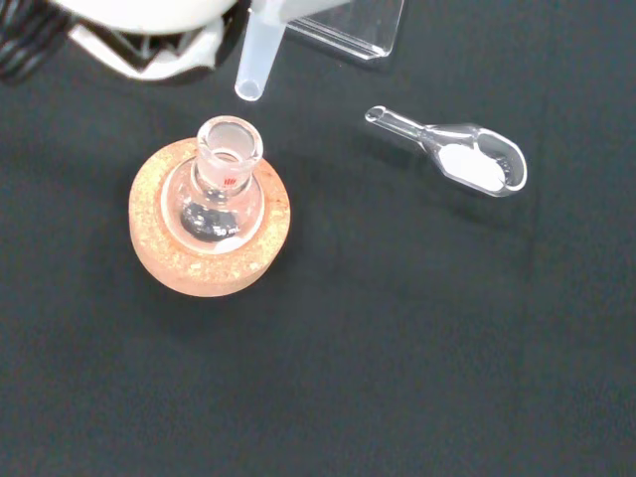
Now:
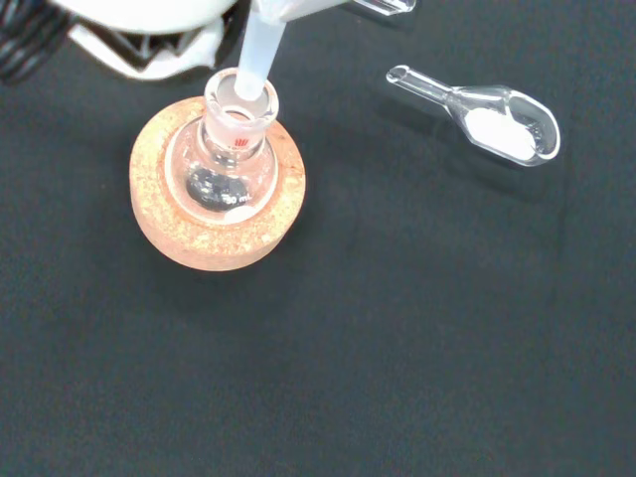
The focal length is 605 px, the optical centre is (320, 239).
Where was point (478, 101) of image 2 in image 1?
[450, 138]
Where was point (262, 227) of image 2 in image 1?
[250, 255]
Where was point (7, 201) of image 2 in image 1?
[15, 234]
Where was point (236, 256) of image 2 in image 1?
[226, 283]
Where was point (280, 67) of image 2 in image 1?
[267, 108]
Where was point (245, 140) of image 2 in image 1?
[234, 179]
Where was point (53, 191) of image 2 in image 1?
[57, 225]
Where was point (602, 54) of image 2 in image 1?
[567, 91]
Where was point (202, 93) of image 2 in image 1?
[195, 135]
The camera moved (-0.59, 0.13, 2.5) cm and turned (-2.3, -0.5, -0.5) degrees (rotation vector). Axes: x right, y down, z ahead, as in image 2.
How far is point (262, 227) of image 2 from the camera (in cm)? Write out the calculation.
In image 1: (250, 255)
Lens distortion: small
Corrected for the turn = (250, 255) rotated by (2.3, 0.5, 0.5) degrees = (255, 230)
Shift in x = 255 − 262 = -7 px, too small to triangulate
Estimated depth ≈ 27.1 cm
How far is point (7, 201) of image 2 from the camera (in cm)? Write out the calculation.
In image 1: (15, 234)
Lens distortion: small
Corrected for the turn = (15, 234) rotated by (2.3, 0.5, 0.5) degrees = (21, 207)
Shift in x = 21 − 7 = 14 px
Pixels from centre = 21 − 320 = -299 px
Depth = (focal length × move right − pixels from centre × move ahead) / shift = (605 × (-0.59) − (-299) × 2.5) / 14 = (-356.95 − (-747.5)) / 14 = 390.55 / 14 = 27.9 cm
